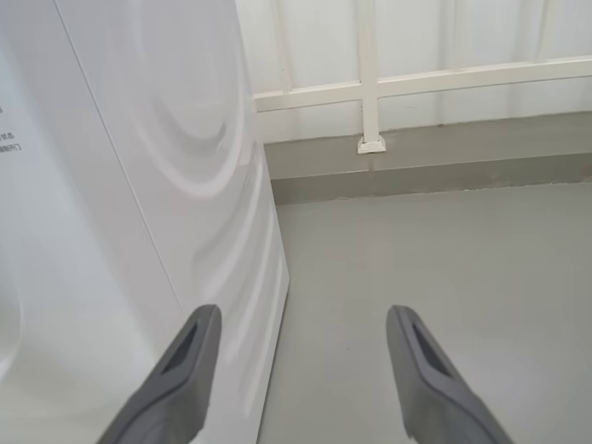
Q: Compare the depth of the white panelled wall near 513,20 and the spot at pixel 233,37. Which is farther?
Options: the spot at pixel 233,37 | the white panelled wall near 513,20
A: the white panelled wall near 513,20
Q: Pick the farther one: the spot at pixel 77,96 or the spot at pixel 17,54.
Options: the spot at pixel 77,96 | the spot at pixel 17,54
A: the spot at pixel 77,96
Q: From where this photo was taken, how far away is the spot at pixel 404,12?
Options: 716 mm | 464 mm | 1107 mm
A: 1107 mm
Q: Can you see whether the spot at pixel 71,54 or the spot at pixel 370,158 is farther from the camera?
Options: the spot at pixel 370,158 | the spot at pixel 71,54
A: the spot at pixel 370,158
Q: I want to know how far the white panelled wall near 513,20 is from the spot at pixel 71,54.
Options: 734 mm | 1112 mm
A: 1112 mm
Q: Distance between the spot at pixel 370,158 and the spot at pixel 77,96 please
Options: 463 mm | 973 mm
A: 973 mm
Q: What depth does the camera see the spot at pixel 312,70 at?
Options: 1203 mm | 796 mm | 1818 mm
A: 1203 mm
